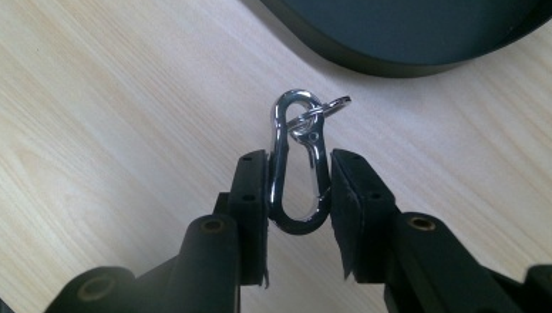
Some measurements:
The silver carabiner seen at (298, 158) — depth? Roughly is fine. Tell me briefly.

The depth is 0.16 m.

i need the depth for the black oval tray seen at (411, 30)
Roughly is fine. Tell me briefly.

0.16 m from the camera.

Check: the table seen at (78, 130) nearer than 0.3 m to camera?

Yes.

Tell me if pixel (362, 218) is beyond 0.041 m from the camera.

Yes.

Pixel (100, 88) is how far from the camera? Roughly is fine. Tell me briefly.

Close to 0.17 m.

